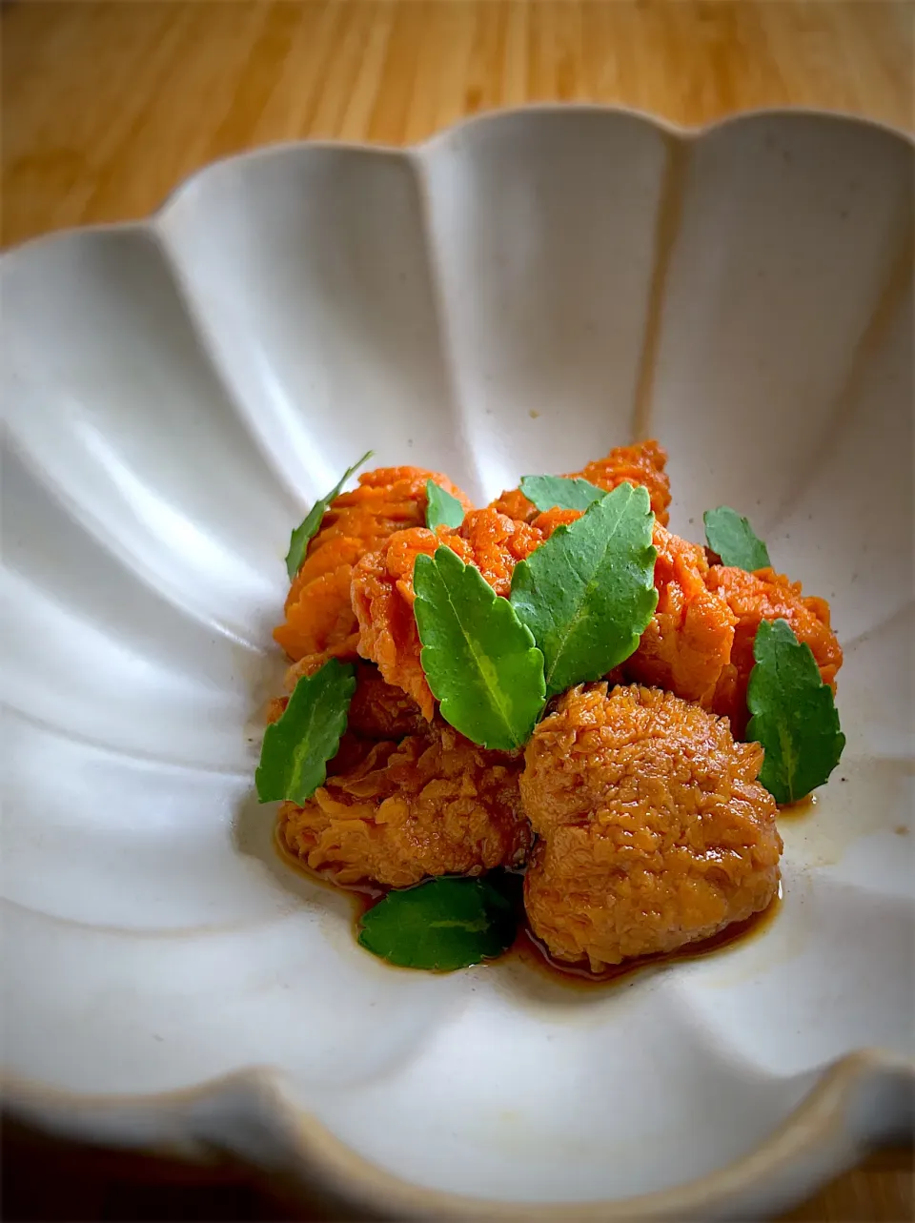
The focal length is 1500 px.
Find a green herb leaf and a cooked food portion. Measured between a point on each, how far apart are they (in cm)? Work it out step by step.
Green herb leaf: pixel (590, 590), depth ≈ 22.9 cm
Cooked food portion: pixel (539, 711), depth ≈ 22.6 cm
Gap in the image plane ≈ 2.0 cm
Depth gap = 22.9 − 22.6 = 0.3 cm
Distance = √(gap in the image plane² + depth gap²) = √(2.0² + 0.3²) = 2.0 cm
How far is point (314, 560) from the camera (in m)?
0.265
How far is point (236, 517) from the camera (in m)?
0.303
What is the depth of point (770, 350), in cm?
30.7
